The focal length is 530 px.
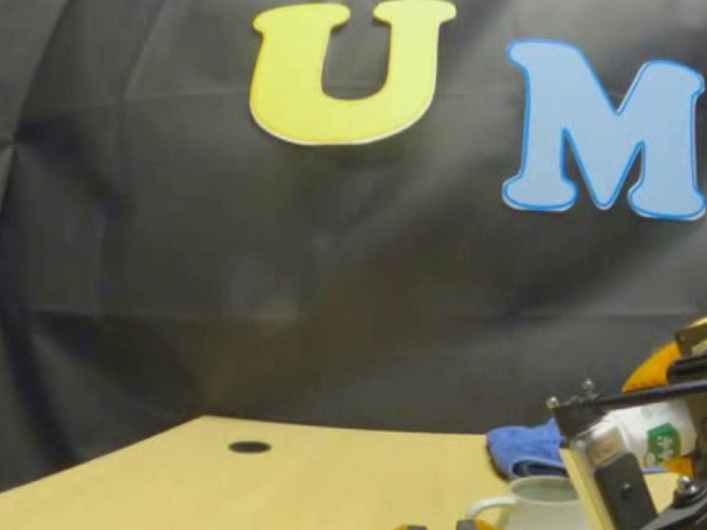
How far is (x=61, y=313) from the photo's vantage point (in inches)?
29.78

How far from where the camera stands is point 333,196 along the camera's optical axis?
2.548 feet

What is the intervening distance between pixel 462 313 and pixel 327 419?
28.2 cm

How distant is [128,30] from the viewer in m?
0.84

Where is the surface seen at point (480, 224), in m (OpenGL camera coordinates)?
(0.188, 0.070, -0.751)

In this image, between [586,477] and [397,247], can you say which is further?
[397,247]

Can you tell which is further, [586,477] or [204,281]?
[204,281]

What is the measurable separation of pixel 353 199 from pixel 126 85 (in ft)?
1.58

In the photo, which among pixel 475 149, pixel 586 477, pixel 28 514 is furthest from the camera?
pixel 475 149

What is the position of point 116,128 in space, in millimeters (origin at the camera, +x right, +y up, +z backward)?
(-411, 267, -794)

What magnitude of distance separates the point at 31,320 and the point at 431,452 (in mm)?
687

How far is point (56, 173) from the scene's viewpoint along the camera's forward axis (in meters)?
0.78

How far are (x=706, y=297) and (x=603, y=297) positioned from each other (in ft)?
0.62

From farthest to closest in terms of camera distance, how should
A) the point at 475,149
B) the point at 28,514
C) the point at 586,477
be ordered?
the point at 475,149 → the point at 28,514 → the point at 586,477

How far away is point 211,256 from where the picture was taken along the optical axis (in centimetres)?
77.5

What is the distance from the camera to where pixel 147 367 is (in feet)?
2.55

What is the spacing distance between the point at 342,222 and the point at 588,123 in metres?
0.43

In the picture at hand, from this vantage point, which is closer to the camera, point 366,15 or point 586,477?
point 586,477

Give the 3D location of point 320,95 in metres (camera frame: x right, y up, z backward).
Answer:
(-0.059, 0.307, -0.787)

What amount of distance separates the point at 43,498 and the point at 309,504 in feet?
0.92

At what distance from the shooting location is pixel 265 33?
82.2 centimetres

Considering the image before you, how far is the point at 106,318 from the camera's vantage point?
0.76 meters

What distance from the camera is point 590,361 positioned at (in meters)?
0.72
